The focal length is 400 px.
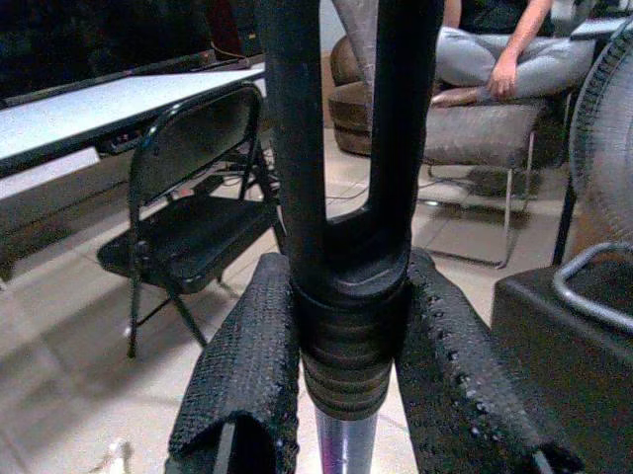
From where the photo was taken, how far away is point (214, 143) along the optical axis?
872mm

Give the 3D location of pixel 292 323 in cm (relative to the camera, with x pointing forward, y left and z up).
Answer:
(6.9, 0.4, -1.6)

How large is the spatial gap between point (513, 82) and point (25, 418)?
1.74m

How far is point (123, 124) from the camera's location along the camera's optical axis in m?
0.74

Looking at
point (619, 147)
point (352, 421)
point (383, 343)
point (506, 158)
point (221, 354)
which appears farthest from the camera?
point (506, 158)

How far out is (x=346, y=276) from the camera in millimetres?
73

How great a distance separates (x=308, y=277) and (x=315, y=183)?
0.02 meters

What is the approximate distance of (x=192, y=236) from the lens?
37.24 inches

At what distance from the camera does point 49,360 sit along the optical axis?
1167 mm

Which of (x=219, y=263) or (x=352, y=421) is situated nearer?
(x=352, y=421)

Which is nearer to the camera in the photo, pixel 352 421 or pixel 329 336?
pixel 329 336

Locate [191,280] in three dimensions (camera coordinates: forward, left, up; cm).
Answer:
(83.0, 26.3, -10.0)

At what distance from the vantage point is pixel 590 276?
717mm

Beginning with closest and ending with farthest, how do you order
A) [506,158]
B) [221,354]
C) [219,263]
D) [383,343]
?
1. [221,354]
2. [383,343]
3. [219,263]
4. [506,158]

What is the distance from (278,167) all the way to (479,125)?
1.25 m

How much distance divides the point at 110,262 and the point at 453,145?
3.092ft

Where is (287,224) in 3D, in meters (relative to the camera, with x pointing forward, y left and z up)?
(0.068, 0.005, 0.001)

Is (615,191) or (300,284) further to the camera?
(615,191)

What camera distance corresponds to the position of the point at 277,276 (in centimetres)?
7.8

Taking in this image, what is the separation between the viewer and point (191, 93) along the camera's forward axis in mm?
836

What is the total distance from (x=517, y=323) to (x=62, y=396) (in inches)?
44.19

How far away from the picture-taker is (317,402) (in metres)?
0.10

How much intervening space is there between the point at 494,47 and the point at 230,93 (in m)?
1.04
